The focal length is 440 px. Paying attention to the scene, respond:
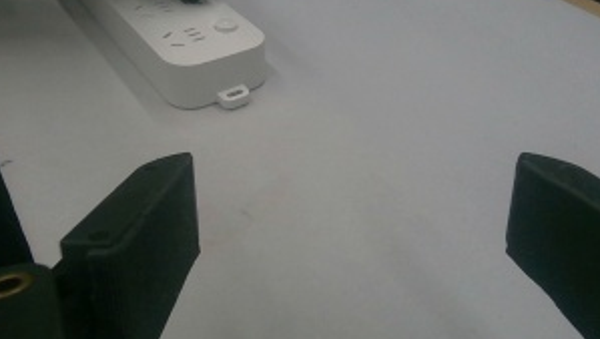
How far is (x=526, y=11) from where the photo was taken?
1.386ft

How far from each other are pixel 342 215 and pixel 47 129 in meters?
0.165

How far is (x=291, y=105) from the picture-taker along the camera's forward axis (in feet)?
0.901

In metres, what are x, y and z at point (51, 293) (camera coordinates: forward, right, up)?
(0.059, -0.033, -0.017)

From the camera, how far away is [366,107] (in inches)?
11.06

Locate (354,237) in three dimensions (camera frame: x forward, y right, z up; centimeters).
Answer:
(20.9, 2.6, -3.2)

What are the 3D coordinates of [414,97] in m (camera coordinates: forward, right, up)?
(0.296, 0.078, 0.050)

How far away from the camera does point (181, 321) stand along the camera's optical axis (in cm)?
17.2

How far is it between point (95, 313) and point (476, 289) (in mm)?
172

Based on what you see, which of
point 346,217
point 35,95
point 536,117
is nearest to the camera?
point 346,217

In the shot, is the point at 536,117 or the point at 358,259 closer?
the point at 358,259

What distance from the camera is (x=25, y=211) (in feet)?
0.654

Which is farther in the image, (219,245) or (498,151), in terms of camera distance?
(498,151)

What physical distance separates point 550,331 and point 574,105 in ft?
0.640

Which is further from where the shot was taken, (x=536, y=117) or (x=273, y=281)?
(x=536, y=117)

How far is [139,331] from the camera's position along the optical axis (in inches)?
2.78

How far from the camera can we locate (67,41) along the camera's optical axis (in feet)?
0.973

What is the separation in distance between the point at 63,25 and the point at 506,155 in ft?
1.036

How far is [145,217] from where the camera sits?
73 mm

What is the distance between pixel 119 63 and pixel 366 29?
0.194 meters

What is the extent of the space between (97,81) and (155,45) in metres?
0.050

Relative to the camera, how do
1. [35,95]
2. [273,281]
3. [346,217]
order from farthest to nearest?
1. [35,95]
2. [346,217]
3. [273,281]

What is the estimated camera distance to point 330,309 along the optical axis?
0.182m
